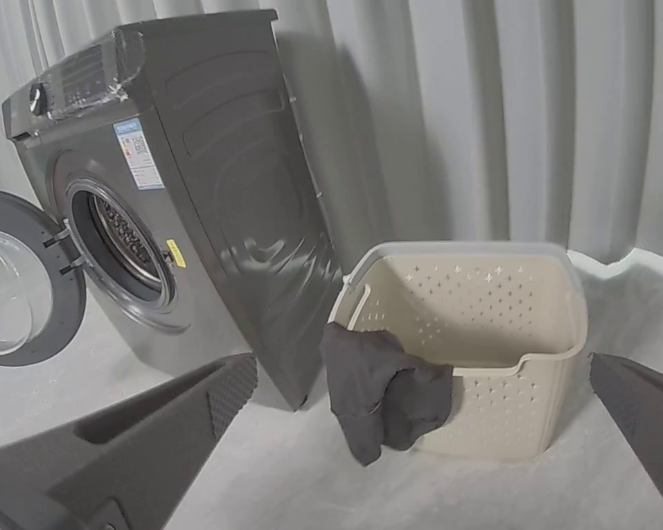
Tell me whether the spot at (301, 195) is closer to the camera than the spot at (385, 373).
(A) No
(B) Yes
A
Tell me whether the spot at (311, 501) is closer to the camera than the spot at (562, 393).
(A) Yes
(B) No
B
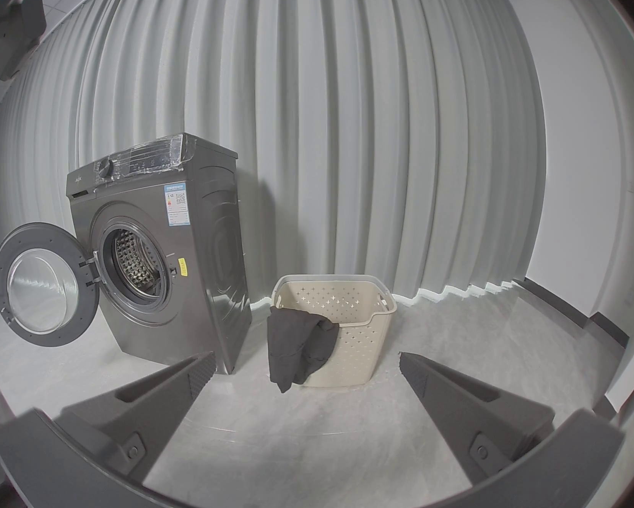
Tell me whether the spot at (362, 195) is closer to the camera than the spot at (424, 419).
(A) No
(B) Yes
A
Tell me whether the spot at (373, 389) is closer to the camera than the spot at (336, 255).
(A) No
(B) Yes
B
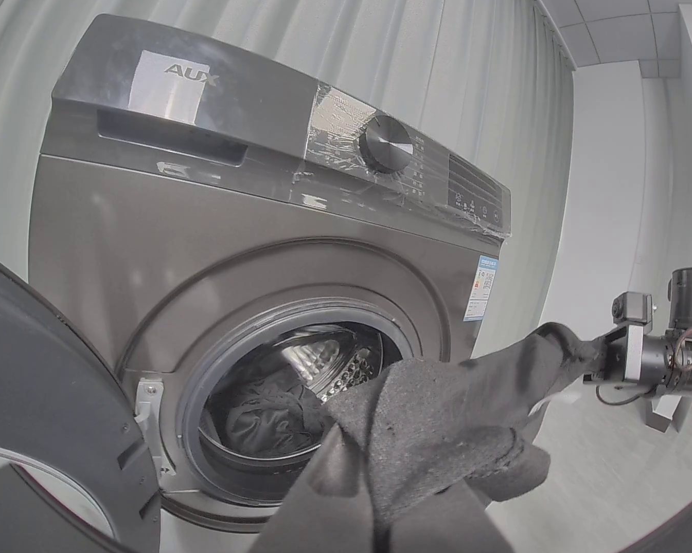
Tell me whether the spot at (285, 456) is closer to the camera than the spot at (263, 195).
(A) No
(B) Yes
A
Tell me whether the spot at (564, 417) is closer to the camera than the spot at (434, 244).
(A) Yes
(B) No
B
